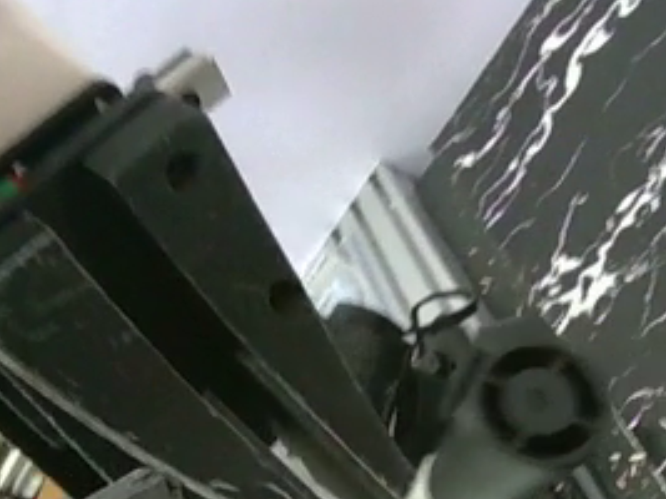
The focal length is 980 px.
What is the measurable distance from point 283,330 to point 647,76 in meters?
0.46

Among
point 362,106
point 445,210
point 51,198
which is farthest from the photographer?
point 362,106

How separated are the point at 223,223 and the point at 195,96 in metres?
0.03

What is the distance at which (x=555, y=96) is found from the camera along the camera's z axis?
66.5 cm

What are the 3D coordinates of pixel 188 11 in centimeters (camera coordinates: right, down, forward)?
(-10.0, -16.7, 74.2)

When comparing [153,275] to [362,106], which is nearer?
[153,275]

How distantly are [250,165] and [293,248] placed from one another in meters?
0.09

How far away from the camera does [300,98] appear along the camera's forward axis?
794mm

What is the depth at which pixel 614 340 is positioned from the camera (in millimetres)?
528

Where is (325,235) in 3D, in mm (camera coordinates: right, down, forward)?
(-5, -11, 872)

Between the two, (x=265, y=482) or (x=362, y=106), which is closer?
(x=265, y=482)

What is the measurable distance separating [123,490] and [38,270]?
51 millimetres

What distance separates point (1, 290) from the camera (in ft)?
0.56

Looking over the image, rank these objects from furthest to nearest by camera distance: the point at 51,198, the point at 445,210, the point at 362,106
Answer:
the point at 362,106 → the point at 445,210 → the point at 51,198

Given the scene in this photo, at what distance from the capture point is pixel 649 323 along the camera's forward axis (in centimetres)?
51.1

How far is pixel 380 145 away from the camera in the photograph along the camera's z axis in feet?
2.73

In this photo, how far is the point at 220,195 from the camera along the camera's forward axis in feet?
0.63

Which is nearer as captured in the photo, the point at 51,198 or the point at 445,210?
the point at 51,198

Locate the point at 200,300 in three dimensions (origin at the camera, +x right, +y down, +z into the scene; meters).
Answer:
(-0.027, 0.011, 0.207)

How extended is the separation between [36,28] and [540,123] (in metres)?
0.52

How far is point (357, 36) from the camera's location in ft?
2.53

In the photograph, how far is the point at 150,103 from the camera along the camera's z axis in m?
0.19

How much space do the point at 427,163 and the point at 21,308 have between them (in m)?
0.67
